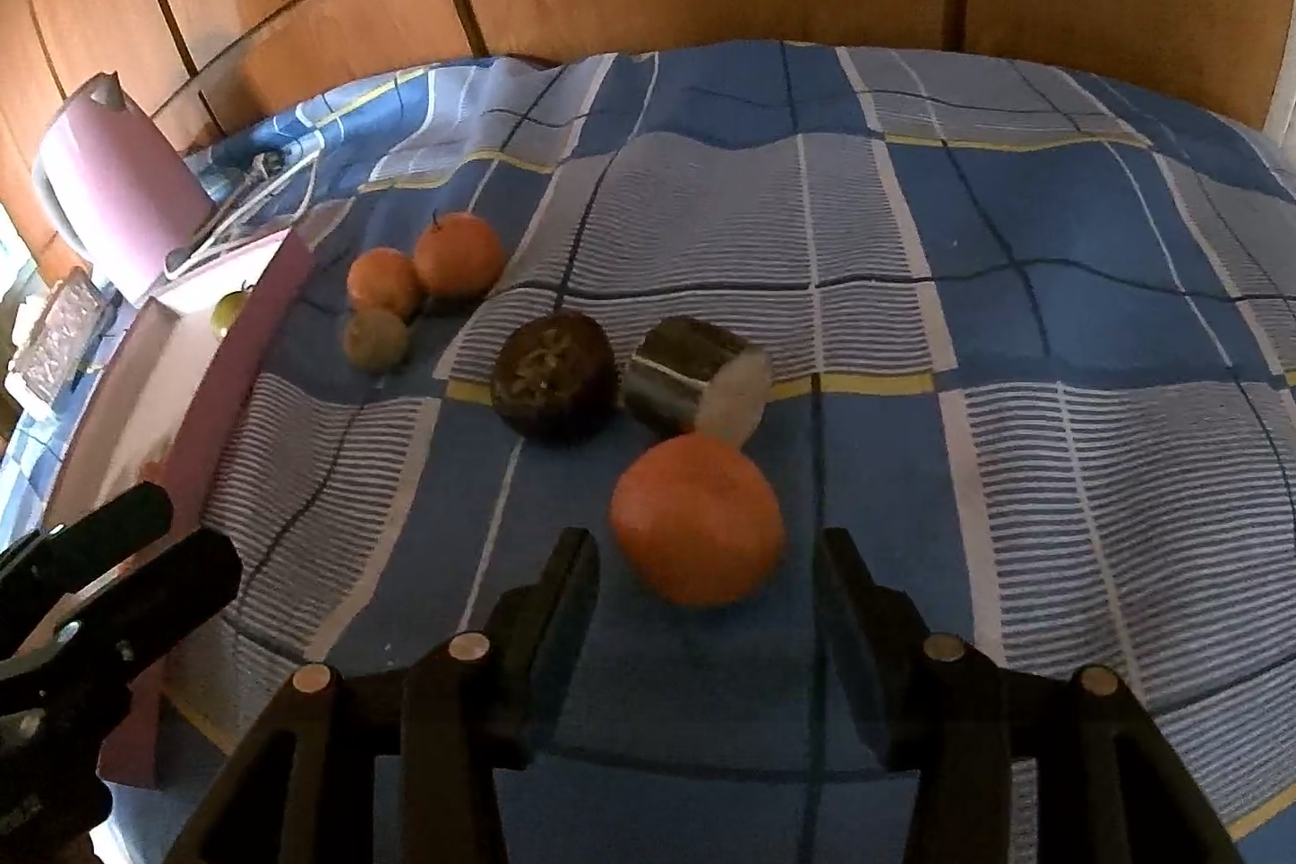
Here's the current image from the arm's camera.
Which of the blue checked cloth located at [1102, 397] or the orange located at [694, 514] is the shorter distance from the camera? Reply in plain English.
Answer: The orange is closest.
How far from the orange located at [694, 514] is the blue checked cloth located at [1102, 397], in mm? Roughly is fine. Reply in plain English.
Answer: Looks like 137 millimeters.
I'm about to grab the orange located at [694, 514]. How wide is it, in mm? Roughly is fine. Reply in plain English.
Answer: Something like 35 millimeters.
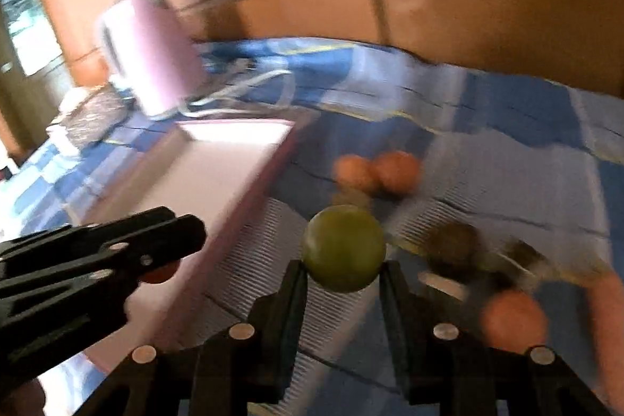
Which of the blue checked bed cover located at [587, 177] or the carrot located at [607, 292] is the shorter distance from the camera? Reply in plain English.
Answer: The carrot is closest.
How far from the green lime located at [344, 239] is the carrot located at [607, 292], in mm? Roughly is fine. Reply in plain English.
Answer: Looks like 177 millimeters.
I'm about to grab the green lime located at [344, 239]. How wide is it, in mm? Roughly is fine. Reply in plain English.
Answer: Something like 30 millimeters.
